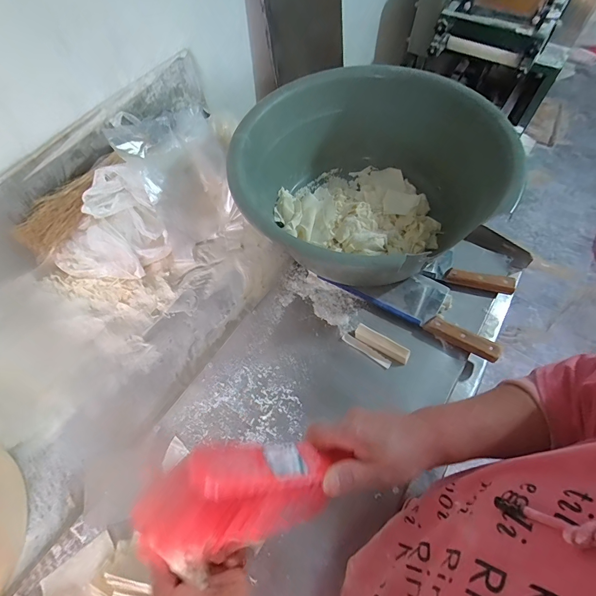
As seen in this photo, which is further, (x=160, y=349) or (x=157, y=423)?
(x=160, y=349)

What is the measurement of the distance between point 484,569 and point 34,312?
720 millimetres

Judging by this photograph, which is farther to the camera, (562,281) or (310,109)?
(562,281)

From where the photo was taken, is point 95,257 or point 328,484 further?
point 95,257

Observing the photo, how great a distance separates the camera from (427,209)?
2.308 ft

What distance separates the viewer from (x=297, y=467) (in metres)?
0.293

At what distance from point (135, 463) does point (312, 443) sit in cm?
31.7

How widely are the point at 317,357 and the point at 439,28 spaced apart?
153.0cm

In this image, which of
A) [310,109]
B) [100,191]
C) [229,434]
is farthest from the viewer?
[310,109]

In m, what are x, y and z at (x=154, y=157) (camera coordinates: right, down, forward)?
(-0.276, -0.272, 0.671)

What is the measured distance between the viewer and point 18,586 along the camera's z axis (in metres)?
0.443

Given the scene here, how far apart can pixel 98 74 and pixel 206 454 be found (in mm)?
705

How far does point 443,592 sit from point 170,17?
945mm

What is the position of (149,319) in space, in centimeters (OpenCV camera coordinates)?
(-27.8, 4.1, 65.2)

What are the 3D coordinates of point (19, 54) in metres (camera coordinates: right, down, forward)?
(-0.416, -0.364, 0.519)

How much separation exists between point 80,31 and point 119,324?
49.3 centimetres

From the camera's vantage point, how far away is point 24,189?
59.4cm

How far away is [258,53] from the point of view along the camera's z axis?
944 millimetres

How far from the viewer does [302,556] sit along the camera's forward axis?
1.450 ft

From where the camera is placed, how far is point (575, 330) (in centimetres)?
161.9

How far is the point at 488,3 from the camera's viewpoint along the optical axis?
1307 millimetres

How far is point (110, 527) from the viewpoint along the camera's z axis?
0.464m

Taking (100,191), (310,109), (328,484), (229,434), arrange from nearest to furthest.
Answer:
(328,484), (229,434), (100,191), (310,109)
